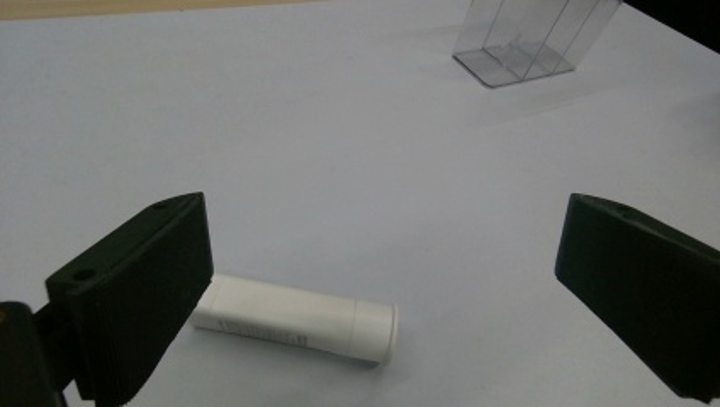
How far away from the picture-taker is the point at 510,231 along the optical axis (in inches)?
8.95

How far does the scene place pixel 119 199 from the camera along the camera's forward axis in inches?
7.91

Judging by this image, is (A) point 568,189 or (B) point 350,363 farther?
(A) point 568,189

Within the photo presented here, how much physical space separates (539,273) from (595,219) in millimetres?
140

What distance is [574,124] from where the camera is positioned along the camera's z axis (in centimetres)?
31.2

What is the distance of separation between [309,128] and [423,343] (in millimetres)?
161

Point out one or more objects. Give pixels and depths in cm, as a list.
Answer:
- tube (298, 321): 15.3 cm

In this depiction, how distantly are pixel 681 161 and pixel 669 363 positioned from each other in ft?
1.038

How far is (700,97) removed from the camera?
0.380 metres

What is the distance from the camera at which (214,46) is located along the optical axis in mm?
306

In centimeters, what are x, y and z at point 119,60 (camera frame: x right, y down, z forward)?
(-18.2, -10.9, 27.7)

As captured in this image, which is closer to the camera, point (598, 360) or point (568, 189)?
point (598, 360)

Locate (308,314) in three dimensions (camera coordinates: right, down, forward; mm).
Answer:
(-22, 47, 155)

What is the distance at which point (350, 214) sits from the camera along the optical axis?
0.714ft

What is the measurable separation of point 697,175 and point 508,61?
0.580 ft

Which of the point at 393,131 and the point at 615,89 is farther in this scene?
the point at 615,89

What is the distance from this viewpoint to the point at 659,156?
301 mm

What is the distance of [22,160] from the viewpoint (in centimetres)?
20.8
